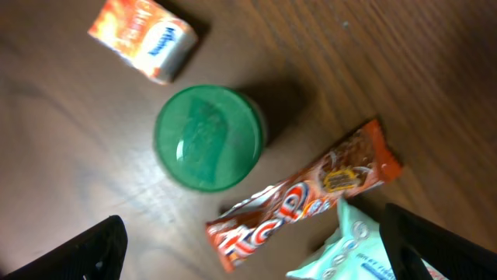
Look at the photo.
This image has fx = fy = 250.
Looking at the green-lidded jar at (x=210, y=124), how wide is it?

64 millimeters

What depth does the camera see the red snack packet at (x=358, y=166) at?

204 millimeters

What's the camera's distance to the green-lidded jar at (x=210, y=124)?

143 millimeters

